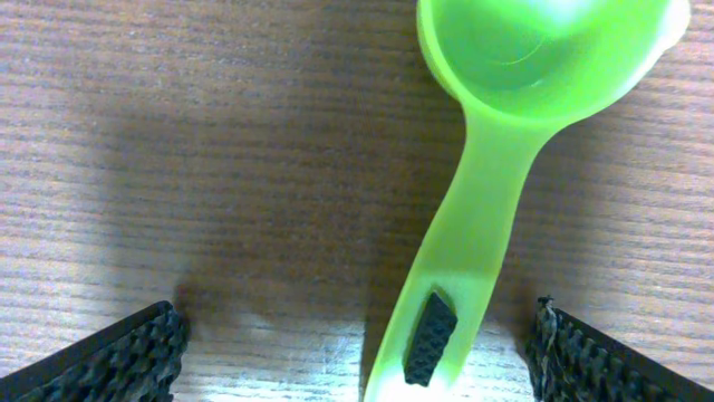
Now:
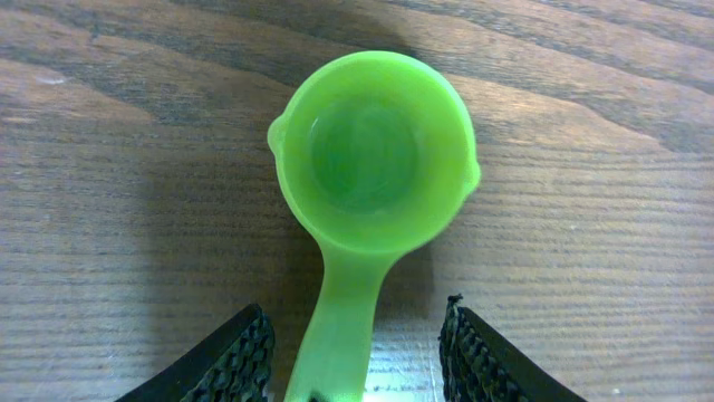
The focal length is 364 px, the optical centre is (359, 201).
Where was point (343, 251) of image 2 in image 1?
[490, 116]
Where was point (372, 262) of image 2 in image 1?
[523, 135]
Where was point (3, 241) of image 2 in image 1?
[122, 108]
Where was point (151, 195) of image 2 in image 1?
[261, 64]
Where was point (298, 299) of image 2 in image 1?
[414, 191]
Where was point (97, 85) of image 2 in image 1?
out of view
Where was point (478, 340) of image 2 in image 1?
on the gripper
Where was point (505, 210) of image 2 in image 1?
[677, 101]
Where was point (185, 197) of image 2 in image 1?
[297, 66]
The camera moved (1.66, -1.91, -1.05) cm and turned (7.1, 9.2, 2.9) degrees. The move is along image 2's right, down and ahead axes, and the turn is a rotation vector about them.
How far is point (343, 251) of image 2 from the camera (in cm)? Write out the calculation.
Same point in image 1: (490, 116)
Lens distortion: small
With the camera's turn undone = (490, 116) rotated by (-7.1, -9.2, -2.9) degrees = (422, 160)
Disparity in y = 160 - 251 = -91 px
Pixels from centre = 160 - 201 = -41 px
Depth = (focal length * move down - pixels from centre * move ahead) / disparity = (364 * (-1.91) - (-41) * (-1.05)) / (-91) = (-695.24 - 43.05) / (-91) = -738.29 / (-91) = 8.1 cm
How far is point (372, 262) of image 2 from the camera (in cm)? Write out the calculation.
Same point in image 1: (523, 135)
Lens distortion: small
With the camera's turn undone = (523, 135) rotated by (-7.1, -9.2, -2.9) degrees = (453, 177)
Disparity in y = 177 - 262 = -85 px
Pixels from centre = 177 - 201 = -24 px
Depth = (focal length * move down - pixels from centre * move ahead) / disparity = (364 * (-1.91) - (-24) * (-1.05)) / (-85) = (-695.24 - 25.2) / (-85) = -720.44 / (-85) = 8.5 cm
